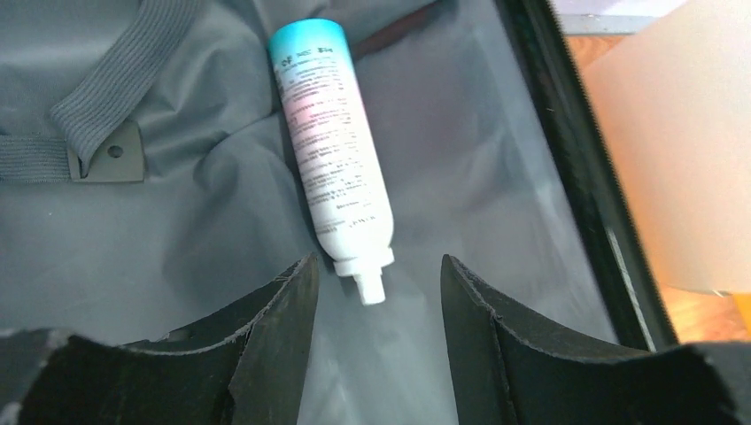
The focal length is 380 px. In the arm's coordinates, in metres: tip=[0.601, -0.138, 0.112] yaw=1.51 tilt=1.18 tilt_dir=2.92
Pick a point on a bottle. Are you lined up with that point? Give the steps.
Bottle: at (330, 146)
Where the gripper would land, going straight down: (334, 276)
Error right in the picture: about -0.012 m
Error up in the picture: about 0.064 m
Picture right, in the arm's axes = (cos(yaw), sin(yaw)) = (cos(1.51), sin(1.51)) = (0.061, 0.998)
Picture up, in the arm's axes = (-sin(yaw), cos(yaw)) = (-0.998, 0.061)
Move = error right * picture right + error up * picture up = -0.012 * (0.061, 0.998) + 0.064 * (-0.998, 0.061) = (-0.065, -0.008) m
New position = tip + move = (0.601, -0.138) + (-0.065, -0.008) = (0.536, -0.146) m
Distance to move = sqrt((-0.065)^2 + (-0.008)^2) = 0.065 m
Lined up (within 0.02 m)? 0.065 >= 0.02, so no
